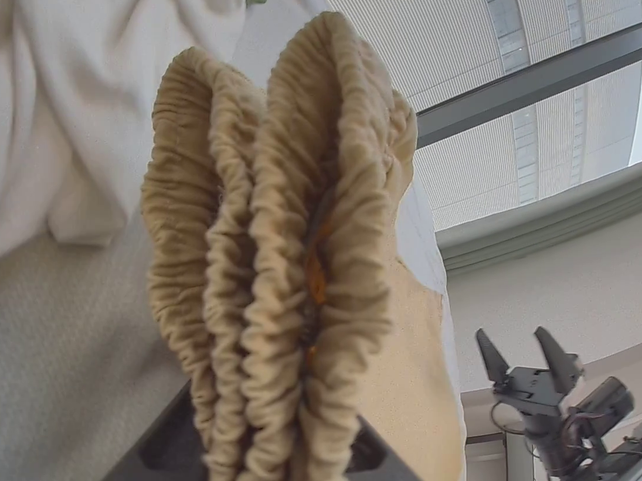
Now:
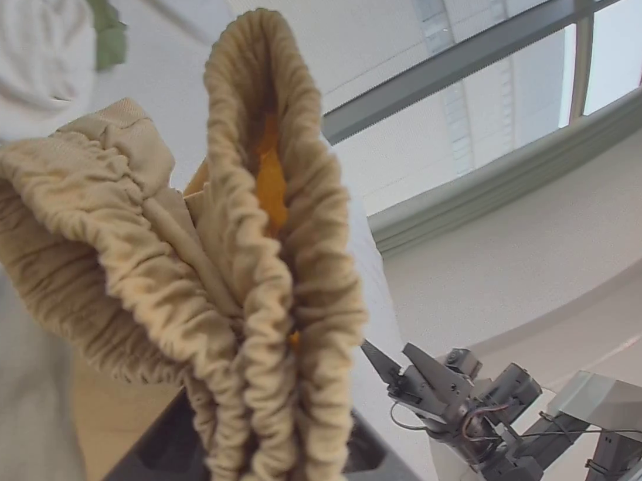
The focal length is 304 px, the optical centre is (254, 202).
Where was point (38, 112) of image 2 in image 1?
[209, 1]
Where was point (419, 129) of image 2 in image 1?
[488, 149]
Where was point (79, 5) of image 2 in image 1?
out of view
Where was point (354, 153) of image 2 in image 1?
[419, 167]
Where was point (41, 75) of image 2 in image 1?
out of view
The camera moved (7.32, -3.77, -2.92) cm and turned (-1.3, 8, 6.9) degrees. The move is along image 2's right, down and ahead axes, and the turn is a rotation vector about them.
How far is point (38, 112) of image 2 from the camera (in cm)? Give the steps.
In image 1: (209, 1)
Lens distortion: too large to triangulate
Depth by eye: about 14.1 cm
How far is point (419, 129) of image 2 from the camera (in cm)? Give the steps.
In image 1: (488, 149)
Lens distortion: too large to triangulate
Depth by eye: about 141.2 cm
